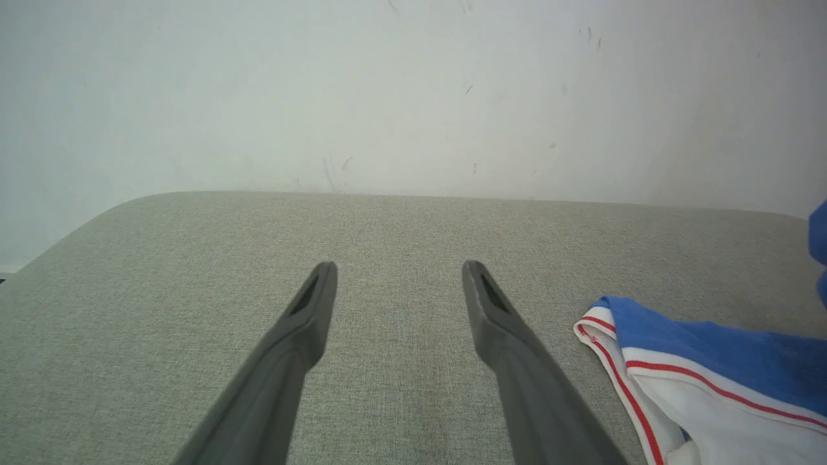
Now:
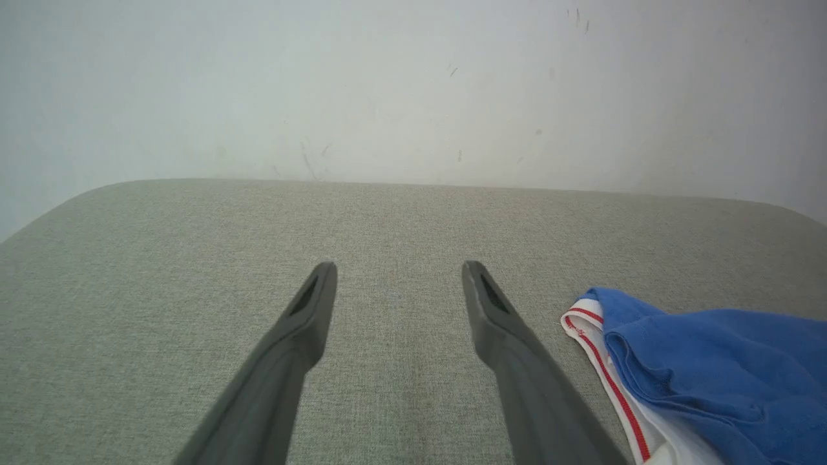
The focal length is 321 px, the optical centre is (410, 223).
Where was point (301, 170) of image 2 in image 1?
[322, 182]
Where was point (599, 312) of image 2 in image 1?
[611, 320]
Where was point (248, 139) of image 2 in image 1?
[273, 153]
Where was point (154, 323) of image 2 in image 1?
[195, 324]
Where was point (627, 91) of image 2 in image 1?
[640, 105]
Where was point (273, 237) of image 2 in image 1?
[300, 246]
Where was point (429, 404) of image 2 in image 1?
[449, 402]
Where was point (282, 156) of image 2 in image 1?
[305, 169]
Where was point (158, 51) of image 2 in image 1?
[192, 72]
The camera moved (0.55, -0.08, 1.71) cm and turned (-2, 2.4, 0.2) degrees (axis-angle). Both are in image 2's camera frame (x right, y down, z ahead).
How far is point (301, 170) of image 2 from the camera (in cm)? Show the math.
In image 1: (322, 182)
Lens distortion: small
Without the rotation = (322, 182) rotated by (2, -2.4, -0.2) degrees = (307, 170)
Parallax in x = 307 - 301 = 6 px, too small to triangulate
Estimated depth: about 58.0 cm
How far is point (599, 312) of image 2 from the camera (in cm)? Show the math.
In image 1: (611, 320)
Lens distortion: small
Without the rotation = (611, 320) rotated by (2, -2.4, -0.2) degrees = (591, 305)
Parallax in x = 591 - 599 = -8 px, too small to triangulate
Estimated depth: about 22.0 cm
